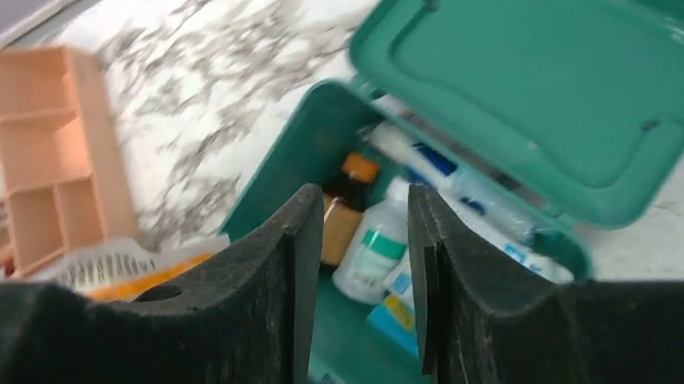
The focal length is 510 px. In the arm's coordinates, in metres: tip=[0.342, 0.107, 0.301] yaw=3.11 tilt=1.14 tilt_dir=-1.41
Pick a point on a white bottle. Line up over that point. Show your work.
White bottle: pixel (376, 251)
Where the gripper would land: (503, 223)
Gap right in the picture ~ -0.096 m
Gap up in the picture ~ -0.020 m
Picture right, in the arm's axes = (cos(yaw), sin(yaw)) = (cos(3.11), sin(3.11)) = (-1.000, 0.032)
Picture up, in the arm's axes = (-sin(yaw), cos(yaw)) = (-0.032, -1.000)
Move = gap right * picture right + gap up * picture up = -0.096 * (-1.000, 0.032) + (-0.020) * (-0.032, -1.000) = (0.097, 0.017) m
New position = tip + move = (0.342, 0.107) + (0.097, 0.017) = (0.439, 0.124) m
Distance to move = sqrt(0.097**2 + 0.017**2) = 0.098 m
Lined up to begin with (within 0.02 m)? 0.098 >= 0.02, so no
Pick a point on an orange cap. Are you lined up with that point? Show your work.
Orange cap: pixel (358, 168)
Where the gripper would land: (503, 223)
Gap right in the picture ~ -0.115 m
Gap up in the picture ~ 0.047 m
Picture right, in the arm's axes = (cos(yaw), sin(yaw)) = (cos(3.11), sin(3.11)) = (-1.000, 0.032)
Picture up, in the arm's axes = (-sin(yaw), cos(yaw)) = (-0.032, -1.000)
Move = gap right * picture right + gap up * picture up = -0.115 * (-1.000, 0.032) + 0.047 * (-0.032, -1.000) = (0.113, -0.051) m
New position = tip + move = (0.342, 0.107) + (0.113, -0.051) = (0.455, 0.056) m
Distance to move = sqrt(0.113**2 + (-0.051)**2) = 0.124 m
Lined up (within 0.02 m)? 0.124 >= 0.02, so no
